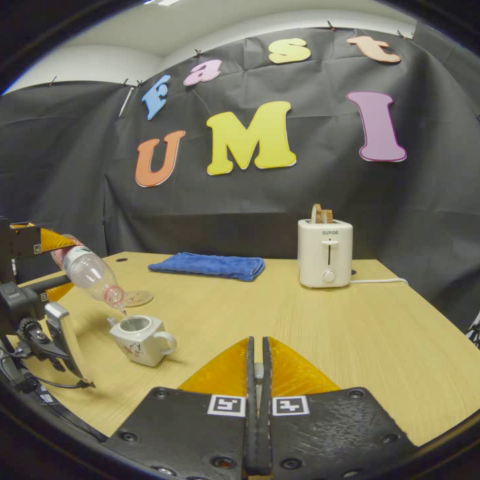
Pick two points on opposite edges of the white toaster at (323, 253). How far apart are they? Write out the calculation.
Real size ≈ 12.5 cm
Edges: (297, 253), (351, 253)
Size in the image = 351 - 297 = 54 px
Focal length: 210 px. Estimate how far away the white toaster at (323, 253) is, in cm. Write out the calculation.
Distance from the camera = focal length × real size / size in the image = 210 × 12.5 / 54 = 48.6 cm
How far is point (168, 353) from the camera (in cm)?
22.1
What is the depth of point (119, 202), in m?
0.971
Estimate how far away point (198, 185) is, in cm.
81.2
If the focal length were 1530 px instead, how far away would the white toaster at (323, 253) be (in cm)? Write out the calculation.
Distance from the camera = focal length × real size / size in the image = 1530 × 12.5 / 54 = 354.2 cm
